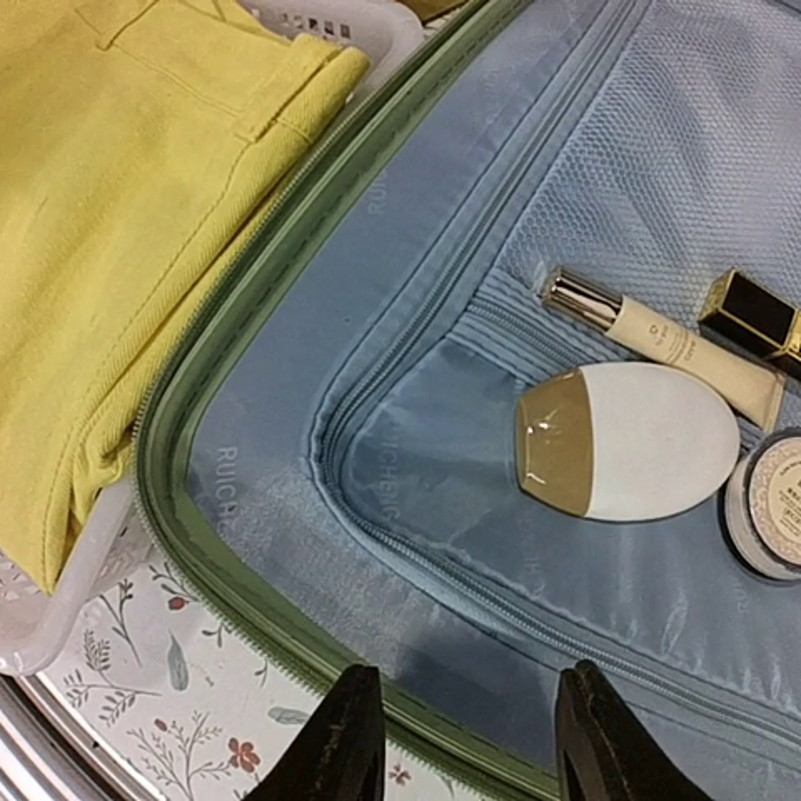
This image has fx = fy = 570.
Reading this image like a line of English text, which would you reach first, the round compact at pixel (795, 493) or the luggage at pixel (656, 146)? The luggage.
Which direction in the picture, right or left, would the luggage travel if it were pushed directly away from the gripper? Right.
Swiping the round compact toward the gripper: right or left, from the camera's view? Left.
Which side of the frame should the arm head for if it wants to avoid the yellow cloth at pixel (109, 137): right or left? Right.
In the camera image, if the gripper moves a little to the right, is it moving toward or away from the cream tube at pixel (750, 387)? Toward.
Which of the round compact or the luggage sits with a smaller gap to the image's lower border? The round compact.
